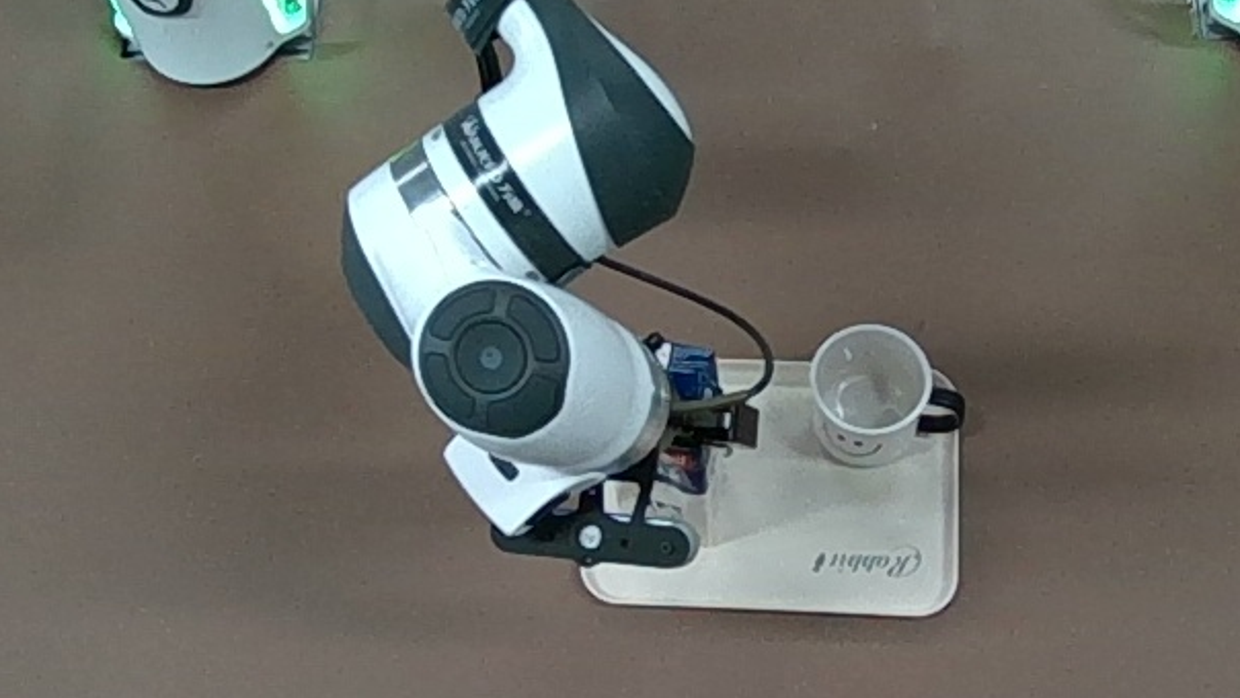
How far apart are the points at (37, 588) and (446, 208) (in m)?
0.70
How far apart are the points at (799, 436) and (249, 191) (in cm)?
56.1
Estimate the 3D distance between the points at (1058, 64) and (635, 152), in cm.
78.3
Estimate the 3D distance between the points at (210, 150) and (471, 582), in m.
0.51
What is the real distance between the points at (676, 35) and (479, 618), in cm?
58.5
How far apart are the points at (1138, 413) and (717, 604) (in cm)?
39.3
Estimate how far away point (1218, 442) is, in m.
1.14
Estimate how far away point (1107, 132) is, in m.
1.25
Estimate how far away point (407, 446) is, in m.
1.15
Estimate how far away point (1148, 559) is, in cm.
110.4
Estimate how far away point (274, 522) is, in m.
1.13
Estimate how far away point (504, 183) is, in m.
0.62
